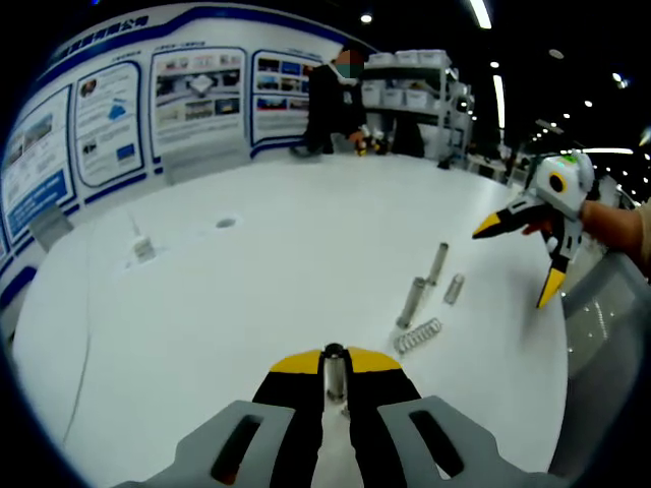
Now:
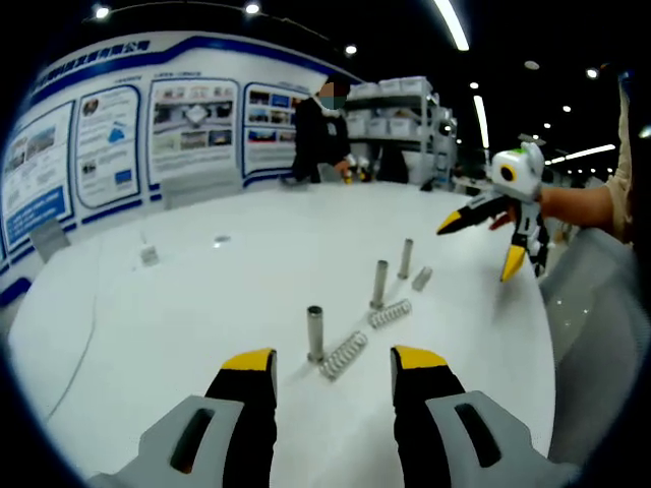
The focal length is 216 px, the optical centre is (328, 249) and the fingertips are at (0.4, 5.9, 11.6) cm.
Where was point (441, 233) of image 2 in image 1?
[477, 237]
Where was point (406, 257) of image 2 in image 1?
[439, 263]
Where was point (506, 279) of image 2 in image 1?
[542, 305]
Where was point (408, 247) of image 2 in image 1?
[442, 252]
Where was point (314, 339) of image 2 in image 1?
[336, 378]
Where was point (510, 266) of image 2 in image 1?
[548, 292]
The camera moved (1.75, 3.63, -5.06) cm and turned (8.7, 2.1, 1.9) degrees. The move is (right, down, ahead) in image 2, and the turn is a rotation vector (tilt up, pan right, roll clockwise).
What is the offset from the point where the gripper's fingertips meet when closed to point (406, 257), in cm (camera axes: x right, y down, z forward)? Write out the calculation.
Same point in image 1: (439, 263)
Lens distortion: small
Corrected for the turn = (439, 263) rotated by (-8.7, -2.1, -1.9) degrees = (432, 292)
Parallax in y = 292 - 257 = 35 px
Pixels from centre = 292 - 249 = 43 px
Depth = (focal length * move down - pixels from centre * move ahead) / parallax = (216 * 3.63 - 43 * (-5.06)) / 35 = (784.08 - (-217.58)) / 35 = 1001.66 / 35 = 28.6 cm
Right of the camera ~ 10.8 cm
Down from the camera ~ 1.2 cm
From the fingertips = (right, down, depth) - fingertips = (10.8, 1.2, 28.6) - (0.4, 5.9, 11.6) = (10.4, -4.7, 17.0) cm
Between the fingers? no
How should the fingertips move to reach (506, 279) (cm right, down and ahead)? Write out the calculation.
Same point in image 1: (542, 305)
Lens distortion: too large to triangulate
Estimated depth ~ 18.1 cm
Right of the camera ~ 20.0 cm
Down from the camera ~ 3.4 cm
From the fingertips = (right, down, depth) - fingertips = (20.0, 3.4, 18.1) - (0.4, 5.9, 11.6) = (19.6, -2.5, 6.5) cm
Between the fingers? no
